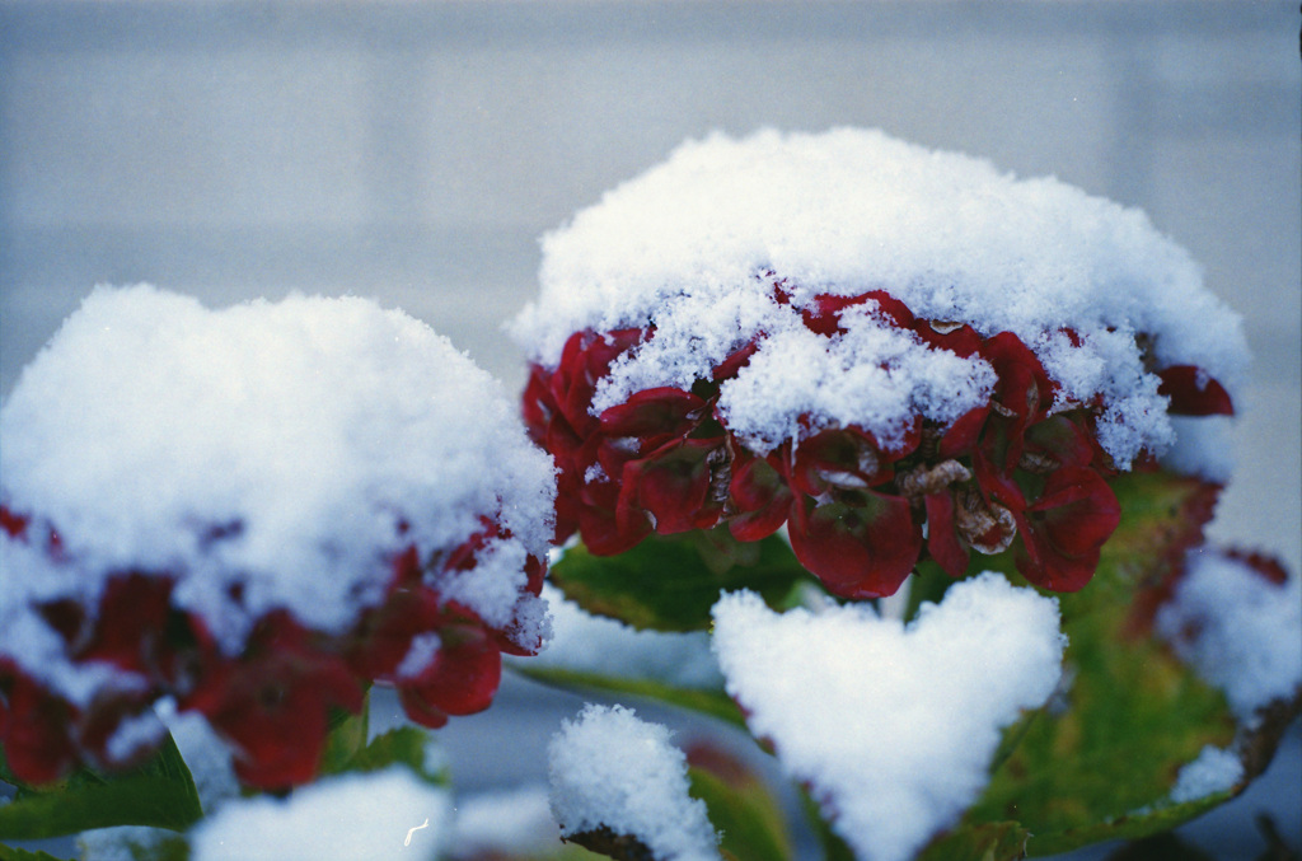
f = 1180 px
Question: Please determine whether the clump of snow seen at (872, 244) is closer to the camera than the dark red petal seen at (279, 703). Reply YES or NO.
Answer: NO.

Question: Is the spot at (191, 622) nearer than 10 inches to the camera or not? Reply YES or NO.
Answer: YES.

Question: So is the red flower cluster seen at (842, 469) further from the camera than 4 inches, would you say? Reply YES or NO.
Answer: YES.

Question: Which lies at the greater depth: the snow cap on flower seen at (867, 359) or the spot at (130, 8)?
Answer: The spot at (130, 8).

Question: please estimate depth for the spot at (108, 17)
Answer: Roughly 30.0 centimeters.

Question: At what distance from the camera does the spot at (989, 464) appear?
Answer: Roughly 22.1 centimeters.

